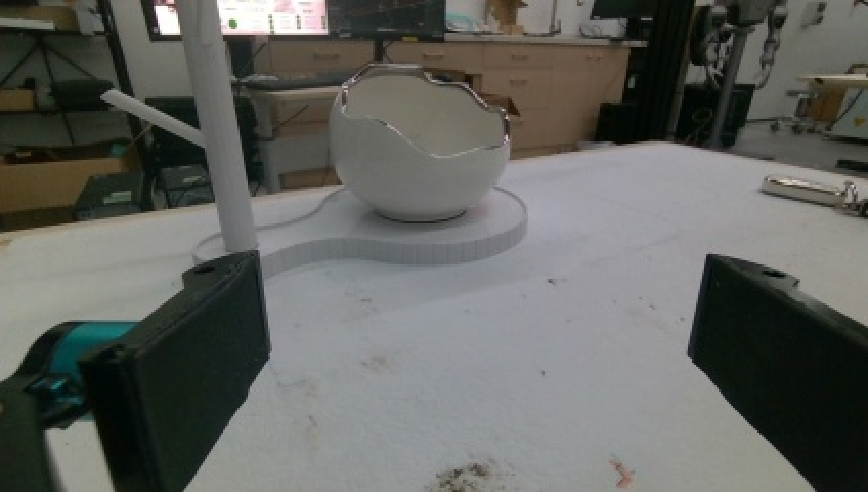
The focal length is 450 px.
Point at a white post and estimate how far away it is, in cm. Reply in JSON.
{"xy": [199, 27], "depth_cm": 22.7}
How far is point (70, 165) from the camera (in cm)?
194.2
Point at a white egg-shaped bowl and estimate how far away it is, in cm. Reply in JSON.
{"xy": [396, 169], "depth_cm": 28.9}
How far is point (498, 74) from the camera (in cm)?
286.4
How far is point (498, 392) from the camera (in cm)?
19.0
